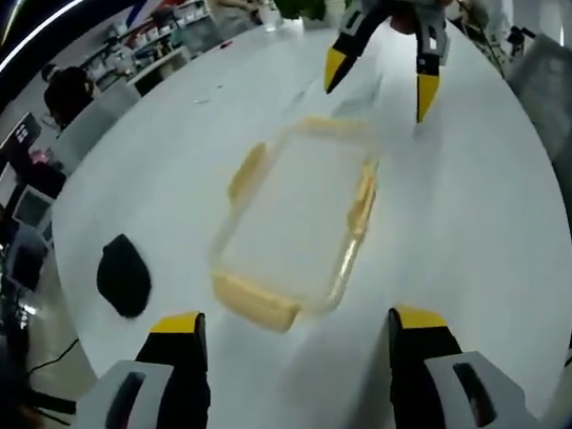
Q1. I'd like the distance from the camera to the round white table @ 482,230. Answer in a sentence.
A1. Looking through the camera, the round white table @ 482,230 is about 5.0 inches away.

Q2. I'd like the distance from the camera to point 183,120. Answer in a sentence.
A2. Looking through the camera, point 183,120 is about 14.9 inches away.

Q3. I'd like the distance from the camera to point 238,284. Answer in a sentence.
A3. Looking through the camera, point 238,284 is about 6.3 inches away.

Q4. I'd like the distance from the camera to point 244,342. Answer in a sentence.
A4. Looking through the camera, point 244,342 is about 5.5 inches away.

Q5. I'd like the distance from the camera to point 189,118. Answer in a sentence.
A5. Looking through the camera, point 189,118 is about 14.8 inches away.

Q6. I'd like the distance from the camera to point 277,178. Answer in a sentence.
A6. Looking through the camera, point 277,178 is about 8.4 inches away.

